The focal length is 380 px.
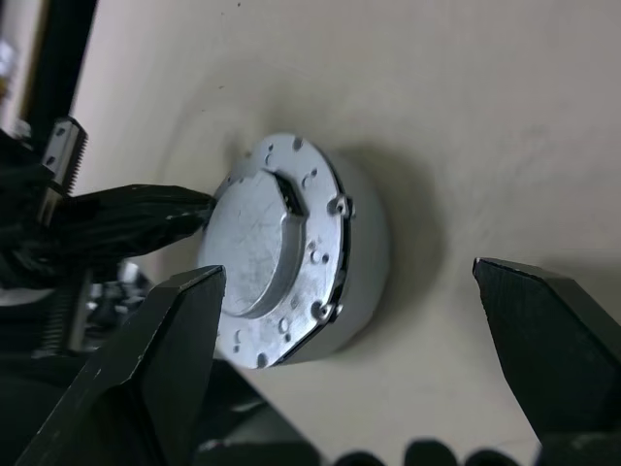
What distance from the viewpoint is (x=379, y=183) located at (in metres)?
0.16

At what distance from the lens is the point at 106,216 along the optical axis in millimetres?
173

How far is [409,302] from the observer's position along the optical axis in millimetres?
141

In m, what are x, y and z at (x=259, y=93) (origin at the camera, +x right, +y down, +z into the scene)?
(-0.029, -0.085, 0.227)

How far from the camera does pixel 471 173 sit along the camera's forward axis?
0.431 feet

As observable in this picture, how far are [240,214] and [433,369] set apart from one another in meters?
0.09

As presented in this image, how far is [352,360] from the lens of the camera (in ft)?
0.51

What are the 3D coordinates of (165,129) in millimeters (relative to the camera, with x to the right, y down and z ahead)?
(-117, -87, 310)

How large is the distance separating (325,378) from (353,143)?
4.10 inches

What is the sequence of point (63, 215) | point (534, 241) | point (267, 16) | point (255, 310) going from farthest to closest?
point (267, 16) > point (63, 215) > point (255, 310) > point (534, 241)

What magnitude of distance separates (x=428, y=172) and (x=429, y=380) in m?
0.07

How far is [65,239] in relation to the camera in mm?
172

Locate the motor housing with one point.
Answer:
[364, 256]

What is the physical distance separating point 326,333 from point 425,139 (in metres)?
0.08

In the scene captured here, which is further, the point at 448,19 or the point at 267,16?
the point at 267,16

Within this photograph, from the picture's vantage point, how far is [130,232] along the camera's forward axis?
0.17 metres

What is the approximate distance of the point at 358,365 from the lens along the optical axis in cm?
15.5

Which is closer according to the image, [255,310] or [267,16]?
[255,310]
